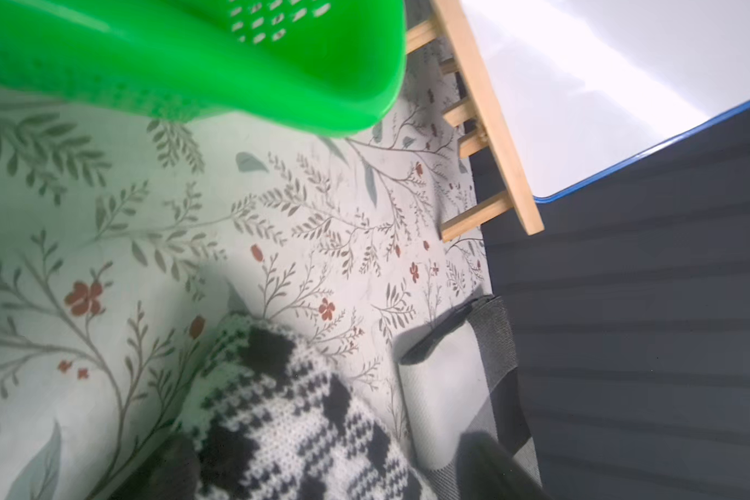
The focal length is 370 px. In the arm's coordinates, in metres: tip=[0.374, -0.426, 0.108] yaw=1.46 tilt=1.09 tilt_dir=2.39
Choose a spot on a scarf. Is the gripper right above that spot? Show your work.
Scarf: pixel (309, 472)
Spot straight below the gripper: (213, 431)
Error right in the picture ≈ 0.039 m
Error up in the picture ≈ -0.017 m
Picture right, in the arm's axes = (cos(yaw), sin(yaw)) = (cos(1.46), sin(1.46)) = (0.111, 0.994)
Picture up, in the arm's axes = (-sin(yaw), cos(yaw)) = (-0.994, 0.111)
Move = error right · picture right + error up · picture up = 0.039 · (0.111, 0.994) + (-0.017) · (-0.994, 0.111) = (0.021, 0.037) m
Target = tip + move = (0.374, -0.426) + (0.021, 0.037) = (0.395, -0.389) m
Distance to move = √(0.021² + 0.037²) = 0.043 m
Lined up (within 0.02 m)? 0.043 ≥ 0.02, so no
